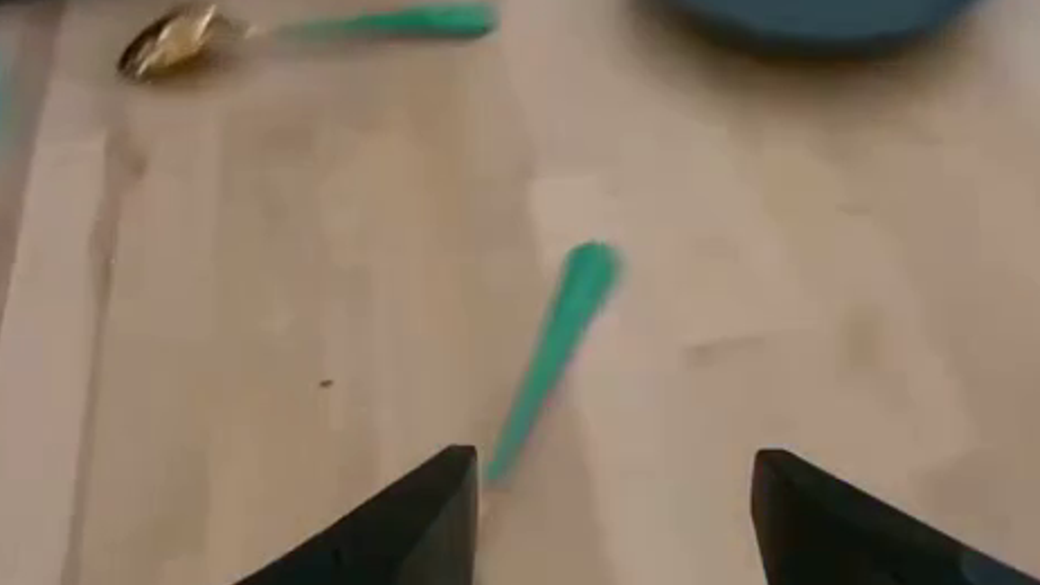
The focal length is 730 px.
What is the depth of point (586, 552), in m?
0.247
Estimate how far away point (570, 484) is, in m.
0.258
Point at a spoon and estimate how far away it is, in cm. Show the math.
Position in the image: (194, 30)
Endpoints: (126, 47), (470, 2)
Apparent span = √((470 - 126)² + (47 - 2)²) = 347 px
True span ≈ 18.3 cm
Depth = focal length × true span / apparent span = 730 × 18.3 / 347 = 38.5 cm
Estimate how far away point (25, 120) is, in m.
0.371
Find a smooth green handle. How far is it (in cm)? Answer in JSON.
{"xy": [595, 266], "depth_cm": 29.9}
